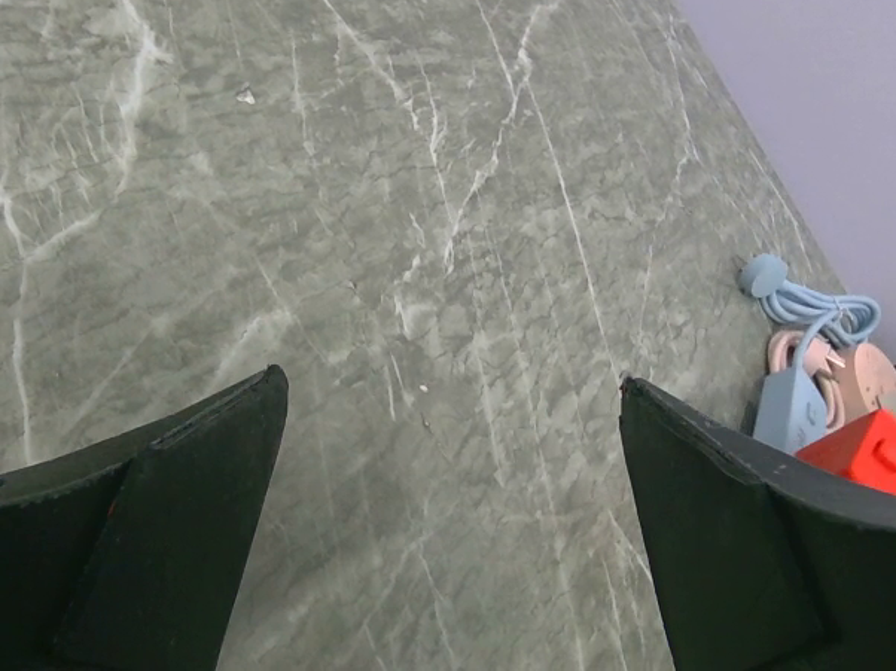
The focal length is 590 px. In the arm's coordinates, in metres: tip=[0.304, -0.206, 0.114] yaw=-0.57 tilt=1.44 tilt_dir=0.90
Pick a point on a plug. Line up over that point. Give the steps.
Plug: pixel (792, 411)
Spot straight below the gripper: (305, 472)
Offset right in the image ≈ 0.323 m
Offset up in the image ≈ 0.088 m
Image right, in the arm's axes = (cos(yaw), sin(yaw)) = (cos(-0.57), sin(-0.57)) = (0.842, -0.540)
Image up, in the arm's axes = (-sin(yaw), cos(yaw)) = (0.540, 0.842)
Move = offset right × image right + offset up × image up = 0.323 × (0.842, -0.540) + 0.088 × (0.540, 0.842) = (0.319, -0.100) m
Target = tip + move = (0.304, -0.206) + (0.319, -0.100) = (0.623, -0.306) m
Length of the move = √(0.319² + (-0.100)²) = 0.334 m
Lined up to begin with (within 0.02 m)? 0.334 ≥ 0.02, so no
